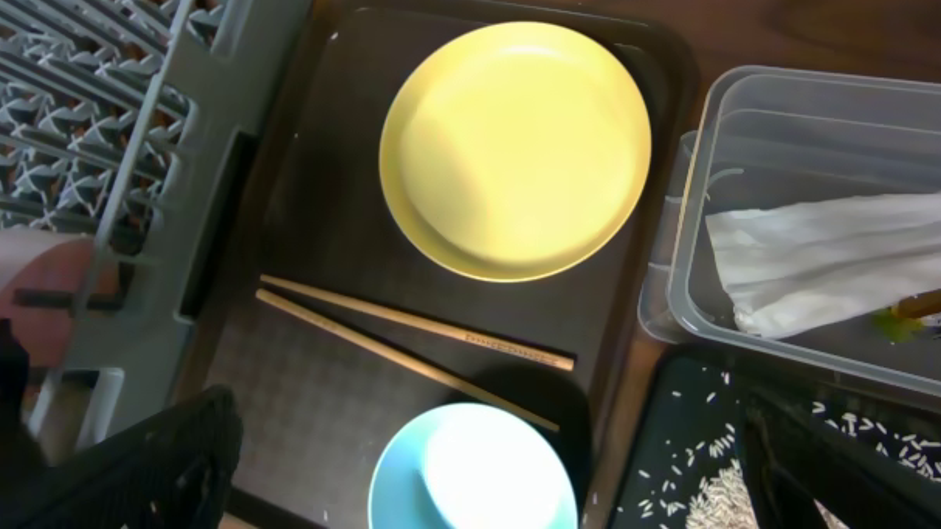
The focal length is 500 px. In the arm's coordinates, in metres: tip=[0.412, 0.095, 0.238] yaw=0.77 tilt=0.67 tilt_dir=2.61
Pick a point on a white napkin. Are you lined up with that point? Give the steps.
White napkin: at (822, 262)
Going straight down, the gripper lands at: (561, 378)
Error right in the picture ≈ 0.153 m
Error up in the picture ≈ 0.067 m
Picture right, in the arm's axes = (cos(yaw), sin(yaw)) = (cos(0.77), sin(0.77)) = (0.718, 0.696)
Picture up, in the arm's axes = (-sin(yaw), cos(yaw)) = (-0.696, 0.718)
Move = error right * picture right + error up * picture up = 0.153 * (0.718, 0.696) + 0.067 * (-0.696, 0.718) = (0.063, 0.155) m
Target = tip + move = (0.412, 0.095) + (0.063, 0.155) = (0.475, 0.250) m
Distance to move = sqrt(0.063^2 + 0.155^2) = 0.167 m
Lined up (within 0.02 m)? 0.167 >= 0.02, so no
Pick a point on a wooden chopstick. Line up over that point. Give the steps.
Wooden chopstick: at (551, 359)
Going straight down, the gripper lands at: (561, 378)
Error right in the picture ≈ -0.006 m
Error up in the picture ≈ 0.013 m
Picture right, in the arm's axes = (cos(yaw), sin(yaw)) = (cos(0.77), sin(0.77)) = (0.718, 0.696)
Picture up, in the arm's axes = (-sin(yaw), cos(yaw)) = (-0.696, 0.718)
Move = error right * picture right + error up * picture up = -0.006 * (0.718, 0.696) + 0.013 * (-0.696, 0.718) = (-0.013, 0.005) m
Target = tip + move = (0.412, 0.095) + (-0.013, 0.005) = (0.399, 0.100) m
Distance to move = sqrt((-0.013)^2 + 0.005^2) = 0.014 m
Lined up before moving (within 0.02 m)? 0.014 < 0.02, so yes
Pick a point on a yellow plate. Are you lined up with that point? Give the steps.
Yellow plate: at (515, 141)
Going straight down, the gripper lands at: (561, 378)
Error right in the picture ≈ -0.028 m
Error up in the picture ≈ 0.165 m
Picture right, in the arm's axes = (cos(yaw), sin(yaw)) = (cos(0.77), sin(0.77)) = (0.718, 0.696)
Picture up, in the arm's axes = (-sin(yaw), cos(yaw)) = (-0.696, 0.718)
Move = error right * picture right + error up * picture up = -0.028 * (0.718, 0.696) + 0.165 * (-0.696, 0.718) = (-0.135, 0.099) m
Target = tip + move = (0.412, 0.095) + (-0.135, 0.099) = (0.277, 0.194) m
Distance to move = sqrt((-0.135)^2 + 0.099^2) = 0.167 m
Lined up (within 0.02 m)? 0.167 >= 0.02, so no
